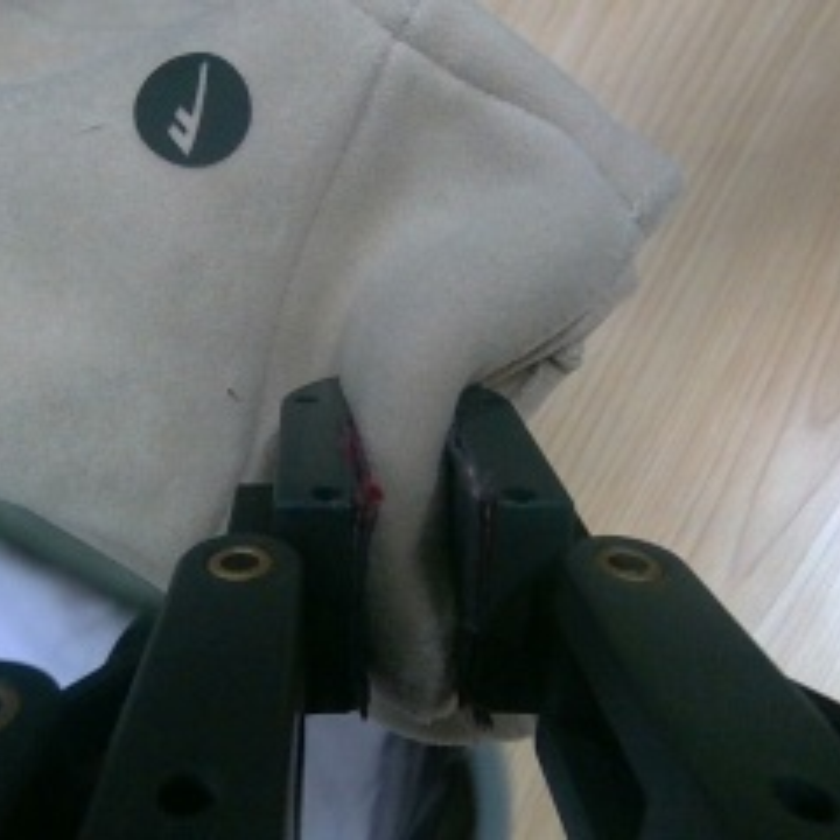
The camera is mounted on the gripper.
Query: Say the dark round logo is blown rightward. Does it drift toward the middle or the edge of the image?
Result: the middle
Query: If this photo were flipped top to bottom, which half would the beige glove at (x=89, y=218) appear in, left or right?
Result: left
